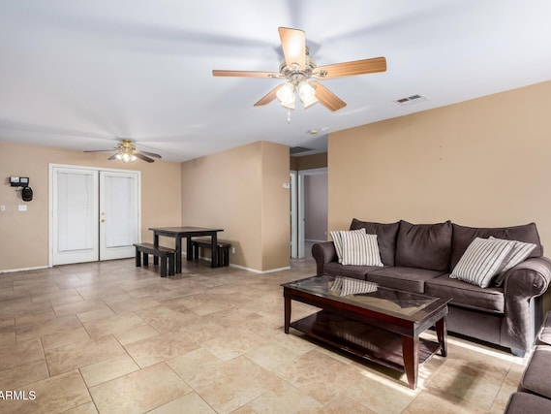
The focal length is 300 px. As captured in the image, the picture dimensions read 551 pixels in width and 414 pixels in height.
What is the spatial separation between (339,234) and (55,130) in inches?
177

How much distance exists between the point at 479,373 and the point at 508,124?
247 centimetres

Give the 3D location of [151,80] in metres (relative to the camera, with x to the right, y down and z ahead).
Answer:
(-1.19, -1.21, 2.86)

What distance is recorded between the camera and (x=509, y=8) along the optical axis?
72.2 inches

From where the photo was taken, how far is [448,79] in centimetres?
283

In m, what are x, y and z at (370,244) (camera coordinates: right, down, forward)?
(1.15, 0.46, 3.60)

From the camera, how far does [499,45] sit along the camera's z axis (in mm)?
2234

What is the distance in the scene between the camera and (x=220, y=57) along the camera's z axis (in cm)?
241

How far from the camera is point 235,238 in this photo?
232 inches

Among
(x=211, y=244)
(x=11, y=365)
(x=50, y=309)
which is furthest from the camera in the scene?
(x=211, y=244)

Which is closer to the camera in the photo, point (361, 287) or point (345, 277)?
point (361, 287)

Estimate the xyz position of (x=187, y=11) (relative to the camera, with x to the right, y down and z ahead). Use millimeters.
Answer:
(-552, -1225, 1864)

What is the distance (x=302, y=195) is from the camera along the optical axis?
275 inches

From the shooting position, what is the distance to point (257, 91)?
3078 mm

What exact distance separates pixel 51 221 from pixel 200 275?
3.34 meters

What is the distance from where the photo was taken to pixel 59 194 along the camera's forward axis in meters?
5.98

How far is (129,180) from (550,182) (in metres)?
7.26

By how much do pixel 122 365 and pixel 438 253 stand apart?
10.3 feet

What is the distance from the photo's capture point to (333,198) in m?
4.69

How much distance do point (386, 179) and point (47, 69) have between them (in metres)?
3.89

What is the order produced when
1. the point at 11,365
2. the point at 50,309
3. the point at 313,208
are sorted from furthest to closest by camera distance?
1. the point at 313,208
2. the point at 50,309
3. the point at 11,365

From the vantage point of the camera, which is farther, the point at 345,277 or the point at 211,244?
the point at 211,244
